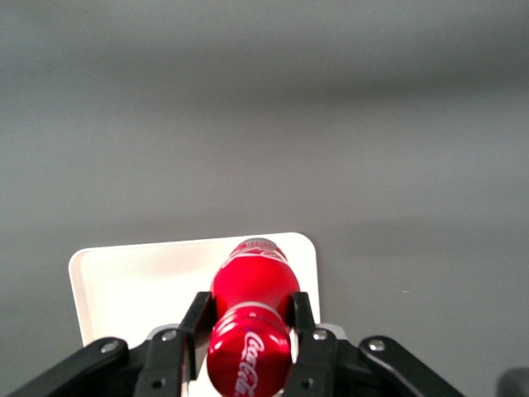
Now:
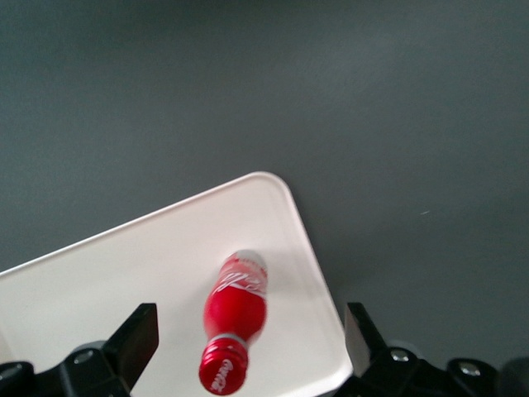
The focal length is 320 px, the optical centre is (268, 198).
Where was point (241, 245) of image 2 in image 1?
hidden
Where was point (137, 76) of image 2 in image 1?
[229, 140]
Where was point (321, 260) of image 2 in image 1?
[320, 303]
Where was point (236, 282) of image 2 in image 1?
hidden
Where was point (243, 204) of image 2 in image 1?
hidden
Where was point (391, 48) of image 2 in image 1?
[418, 171]
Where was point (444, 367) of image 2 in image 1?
on the gripper
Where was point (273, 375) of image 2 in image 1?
hidden
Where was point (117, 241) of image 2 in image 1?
[181, 250]
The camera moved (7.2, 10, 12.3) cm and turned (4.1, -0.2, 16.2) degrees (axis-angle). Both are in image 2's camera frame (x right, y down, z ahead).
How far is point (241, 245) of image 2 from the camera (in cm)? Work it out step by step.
Match in image 1: hidden, so can't triangulate
Depth ≈ 36.3 cm
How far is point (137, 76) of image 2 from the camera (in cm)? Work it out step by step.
Match in image 1: (229, 140)
Lens distortion: small
Corrected for the turn = (229, 140) rotated by (-4.1, 0.2, -16.2) degrees = (219, 176)
Shift in y = 176 - 76 = 100 px
Pixels from centre = 176 - 198 = -22 px
Depth = (focal length × move down - pixels from centre × move ahead) / shift = (320 × 10 - (-22) × 12.3) / 100 = (3200 - (-270.6)) / 100 = 3470.6 / 100 = 34.7 cm
